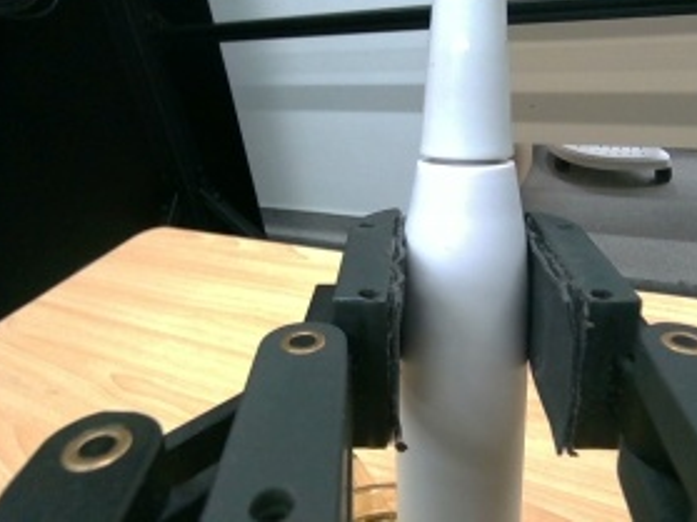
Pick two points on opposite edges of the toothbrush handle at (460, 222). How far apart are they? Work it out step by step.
True size ~ 2.1 cm
Edges: (404, 221), (522, 224)
Size in the image = sqrt((522 - 404)**2 + (224 - 221)**2) = 118 px
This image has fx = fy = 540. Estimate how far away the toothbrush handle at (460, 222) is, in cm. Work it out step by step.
Distance from the camera = focal length * true size / size in the image = 540 * 2.1 / 118 = 9.6 cm
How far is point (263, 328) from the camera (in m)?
0.397
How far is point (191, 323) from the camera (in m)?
0.413
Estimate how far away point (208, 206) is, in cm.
155.5
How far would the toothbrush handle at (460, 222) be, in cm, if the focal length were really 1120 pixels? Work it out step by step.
Distance from the camera = focal length * true size / size in the image = 1120 * 2.1 / 118 = 19.9 cm
